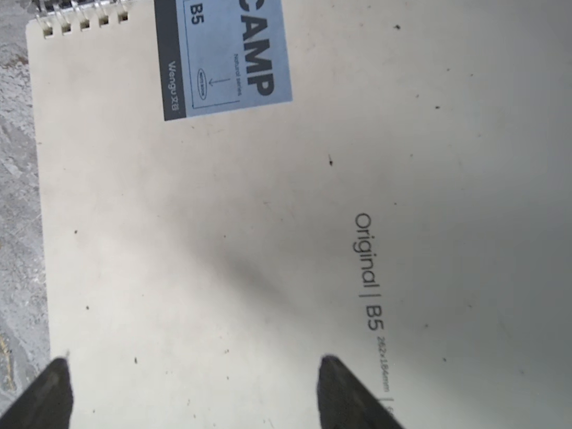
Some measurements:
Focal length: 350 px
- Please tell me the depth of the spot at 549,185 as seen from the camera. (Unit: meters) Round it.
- About 0.16 meters.
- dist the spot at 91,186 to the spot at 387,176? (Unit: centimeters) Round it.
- About 13 centimeters.
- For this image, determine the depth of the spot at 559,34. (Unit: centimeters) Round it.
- About 16 centimeters.
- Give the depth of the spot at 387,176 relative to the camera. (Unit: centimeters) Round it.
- About 15 centimeters.
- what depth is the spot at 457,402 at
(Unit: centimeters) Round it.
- About 16 centimeters.
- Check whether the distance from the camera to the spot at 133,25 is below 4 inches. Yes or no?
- No.
